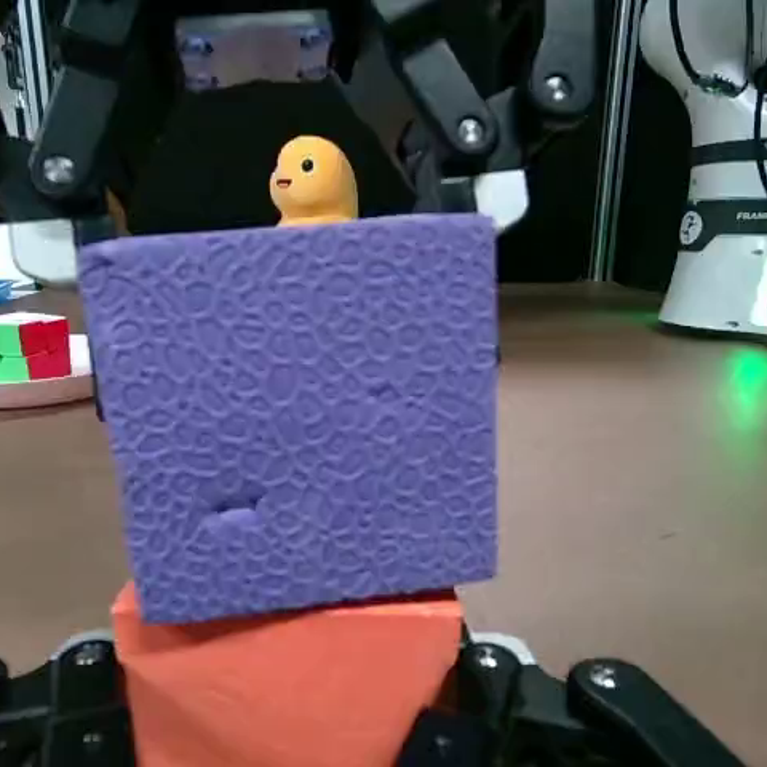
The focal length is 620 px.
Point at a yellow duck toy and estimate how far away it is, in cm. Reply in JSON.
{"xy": [312, 179], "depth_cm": 79.9}
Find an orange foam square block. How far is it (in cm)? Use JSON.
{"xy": [323, 687], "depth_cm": 9.7}
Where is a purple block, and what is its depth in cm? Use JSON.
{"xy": [298, 376], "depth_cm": 8.3}
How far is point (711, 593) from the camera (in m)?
0.217
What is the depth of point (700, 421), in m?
0.406
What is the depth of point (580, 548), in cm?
24.7
